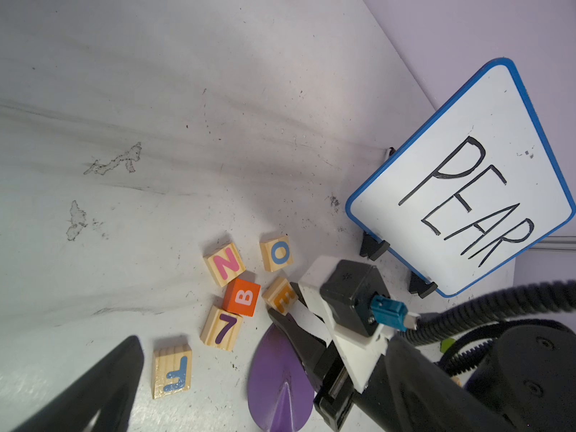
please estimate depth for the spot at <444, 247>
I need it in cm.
38.2

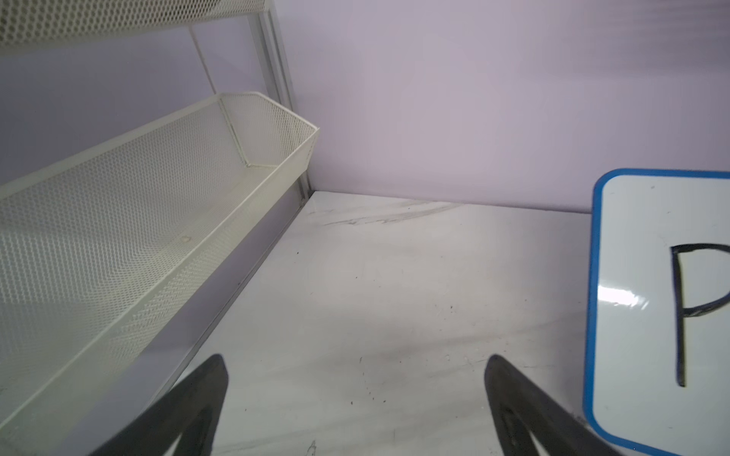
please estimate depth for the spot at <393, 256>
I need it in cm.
40.3

